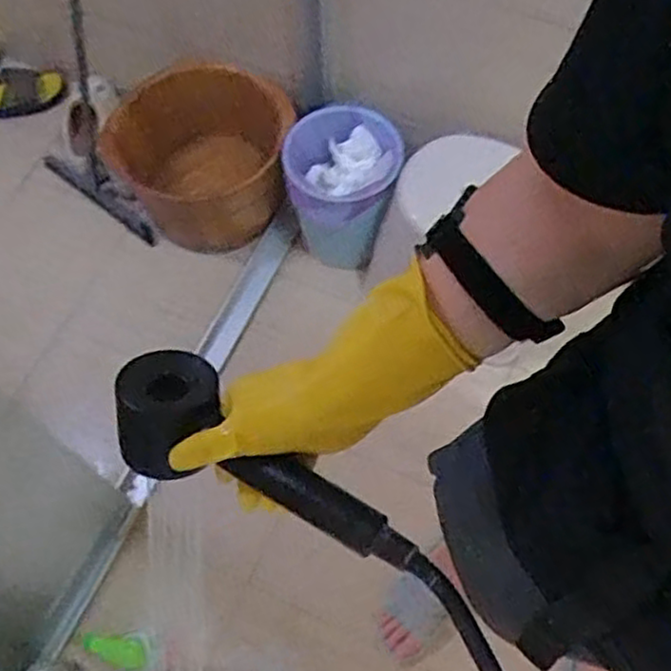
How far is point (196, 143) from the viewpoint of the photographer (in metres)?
1.583

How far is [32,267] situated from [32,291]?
0.221ft

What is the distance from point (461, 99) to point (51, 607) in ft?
4.094

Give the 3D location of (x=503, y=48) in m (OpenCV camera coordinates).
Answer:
(0.336, -0.574, 1.440)

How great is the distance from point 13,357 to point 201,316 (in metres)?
0.422

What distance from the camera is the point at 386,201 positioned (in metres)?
1.398

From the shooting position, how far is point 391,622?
1.264 m

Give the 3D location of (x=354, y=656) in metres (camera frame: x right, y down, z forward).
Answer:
(0.034, 0.553, 1.238)

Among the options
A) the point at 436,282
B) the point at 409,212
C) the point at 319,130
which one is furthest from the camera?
the point at 319,130

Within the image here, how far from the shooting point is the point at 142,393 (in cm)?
55.6

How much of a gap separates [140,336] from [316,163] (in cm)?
57.9

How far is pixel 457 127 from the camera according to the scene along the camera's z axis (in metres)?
1.530

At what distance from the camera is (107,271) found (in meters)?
1.627

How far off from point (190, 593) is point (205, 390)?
0.877 m

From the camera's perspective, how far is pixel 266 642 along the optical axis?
126.3 centimetres

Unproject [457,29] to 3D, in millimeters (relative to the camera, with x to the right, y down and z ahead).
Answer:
(234, -585, 1376)

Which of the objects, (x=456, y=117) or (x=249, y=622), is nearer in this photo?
(x=249, y=622)

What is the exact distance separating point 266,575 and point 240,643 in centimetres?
12.5

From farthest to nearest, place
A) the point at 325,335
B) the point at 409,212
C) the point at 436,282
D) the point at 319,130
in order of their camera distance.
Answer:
the point at 325,335 → the point at 319,130 → the point at 409,212 → the point at 436,282

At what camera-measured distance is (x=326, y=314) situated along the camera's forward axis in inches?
61.79

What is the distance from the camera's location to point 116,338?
1.630m

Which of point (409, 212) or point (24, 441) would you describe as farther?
point (24, 441)
